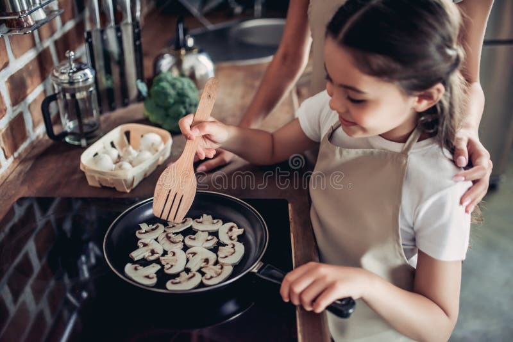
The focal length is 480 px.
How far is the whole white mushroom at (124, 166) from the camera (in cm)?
107.7
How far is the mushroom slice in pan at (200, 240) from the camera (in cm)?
92.0
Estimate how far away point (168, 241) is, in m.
0.918
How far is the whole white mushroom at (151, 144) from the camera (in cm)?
117.5
